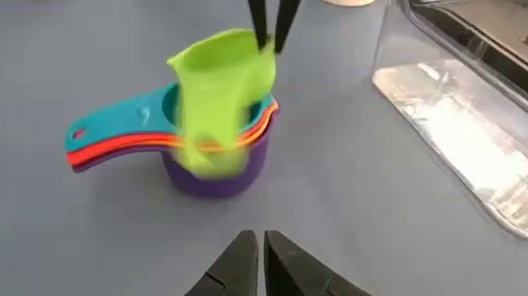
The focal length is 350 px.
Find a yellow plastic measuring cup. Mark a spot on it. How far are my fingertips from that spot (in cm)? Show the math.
Where the fingertips would meet: at (270, 252), depth: about 10.9 cm
Yellow plastic measuring cup: at (225, 70), depth: about 21.8 cm
Forward = object depth - fingertip depth = 21.8 - 10.9 = 10.9 cm
Right of the fingertips: about -1.7 cm
Down from the fingertips: about -9.4 cm
Straight-line distance = sqrt(forward^2 + right^2 + down^2) = sqrt(10.9^2 + (-1.7)^2 + (-9.4)^2) = 14.5 cm
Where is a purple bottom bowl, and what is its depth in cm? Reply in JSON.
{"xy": [200, 187], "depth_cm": 26.4}
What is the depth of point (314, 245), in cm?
24.8
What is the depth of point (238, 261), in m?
0.081
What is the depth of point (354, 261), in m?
0.241
